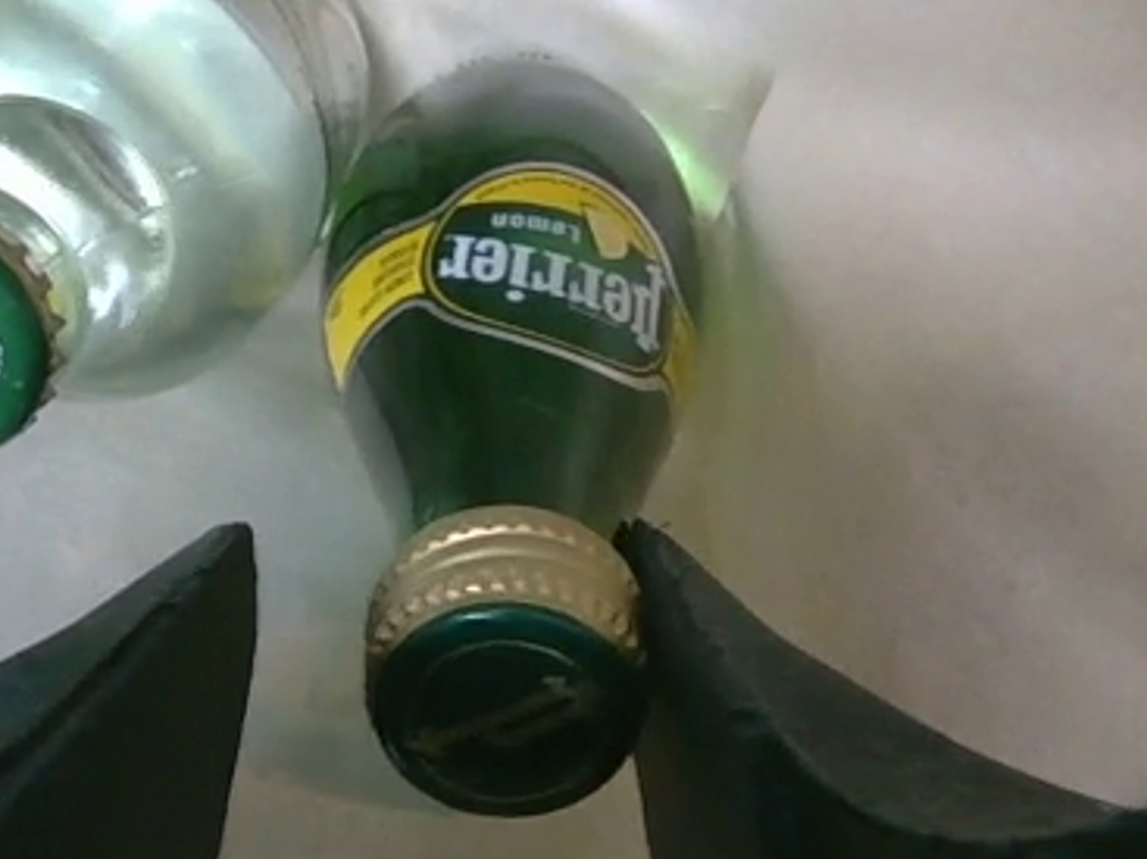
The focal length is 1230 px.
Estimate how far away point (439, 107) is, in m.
0.20
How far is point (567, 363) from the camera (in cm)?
15.6
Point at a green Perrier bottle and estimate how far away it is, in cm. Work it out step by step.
Pixel: (510, 245)
Edges: (357, 437), (670, 437)
Size in the image = 670 - 357 = 313 px
True size: about 4.2 cm
Depth = focal length * true size / size in the image = 1230 * 4.2 / 313 = 16.5 cm
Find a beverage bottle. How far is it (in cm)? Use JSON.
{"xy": [101, 129], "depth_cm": 14.8}
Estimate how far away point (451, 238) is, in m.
0.17
